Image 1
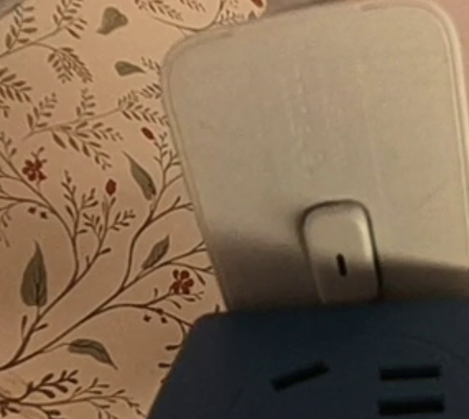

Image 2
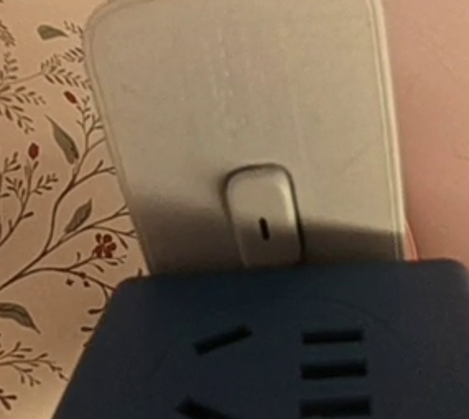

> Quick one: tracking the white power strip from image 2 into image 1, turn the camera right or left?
Right.
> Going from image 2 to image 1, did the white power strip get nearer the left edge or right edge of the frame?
Right edge.
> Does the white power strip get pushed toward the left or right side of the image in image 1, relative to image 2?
Right.
